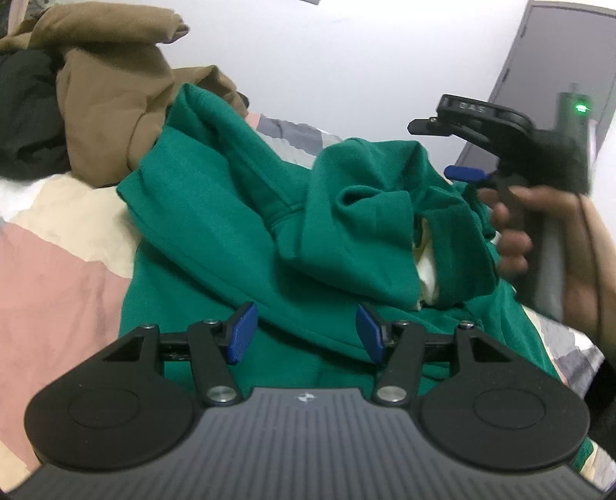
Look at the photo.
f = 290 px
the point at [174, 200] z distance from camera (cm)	21.3
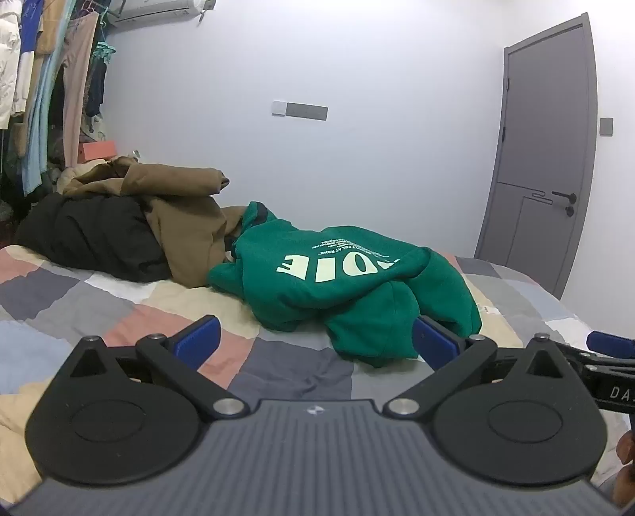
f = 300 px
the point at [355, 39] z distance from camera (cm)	171.3
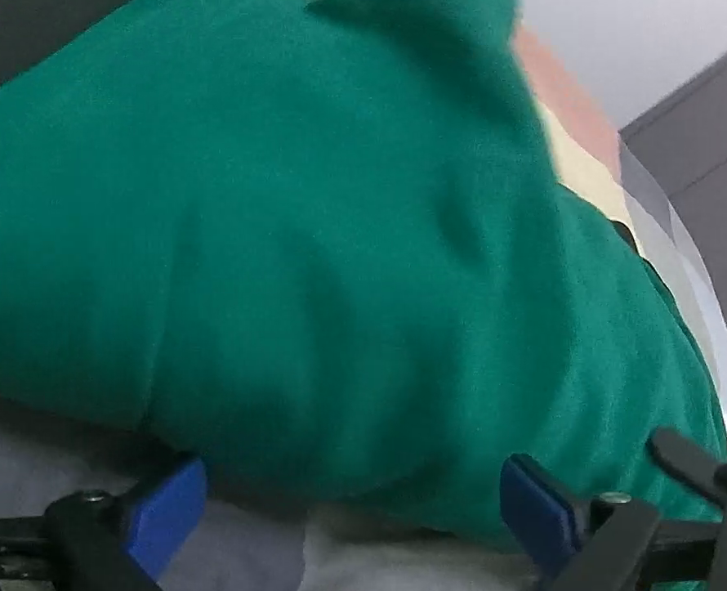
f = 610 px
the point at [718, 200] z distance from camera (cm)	177.3
